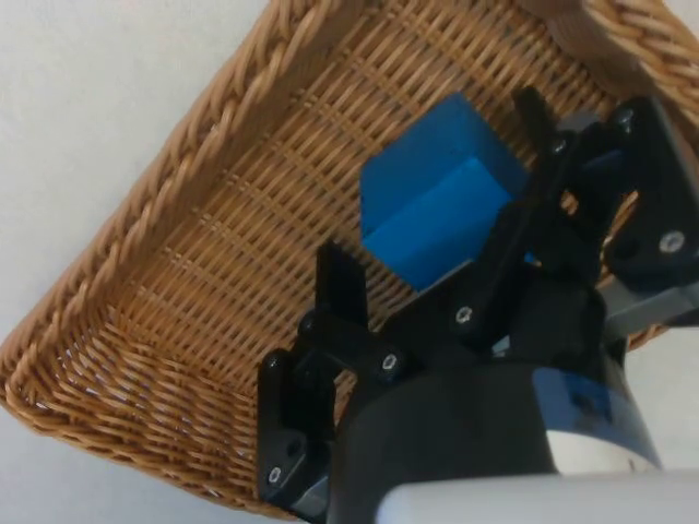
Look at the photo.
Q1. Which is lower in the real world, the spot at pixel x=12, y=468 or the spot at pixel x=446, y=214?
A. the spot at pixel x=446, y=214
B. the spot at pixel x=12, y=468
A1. B

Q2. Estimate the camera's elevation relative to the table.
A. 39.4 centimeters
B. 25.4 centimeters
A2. B

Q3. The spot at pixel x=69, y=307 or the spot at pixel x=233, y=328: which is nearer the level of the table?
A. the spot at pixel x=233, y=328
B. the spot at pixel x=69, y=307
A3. A

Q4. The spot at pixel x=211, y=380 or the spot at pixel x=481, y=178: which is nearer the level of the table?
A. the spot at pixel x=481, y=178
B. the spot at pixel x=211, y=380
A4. B

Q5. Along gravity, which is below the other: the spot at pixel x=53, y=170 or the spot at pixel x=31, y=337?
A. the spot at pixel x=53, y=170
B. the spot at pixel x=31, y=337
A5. A

